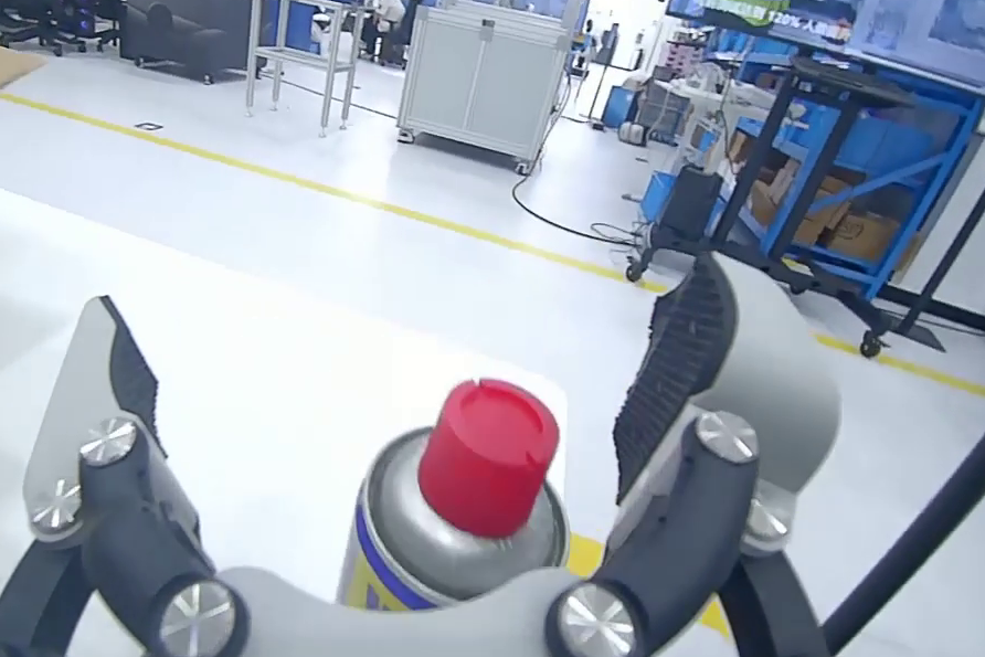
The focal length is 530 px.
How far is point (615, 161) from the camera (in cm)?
385.3
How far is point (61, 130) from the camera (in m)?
2.50
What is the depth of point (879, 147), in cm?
235.1
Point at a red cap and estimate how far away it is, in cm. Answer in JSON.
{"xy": [489, 452], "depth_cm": 13.6}
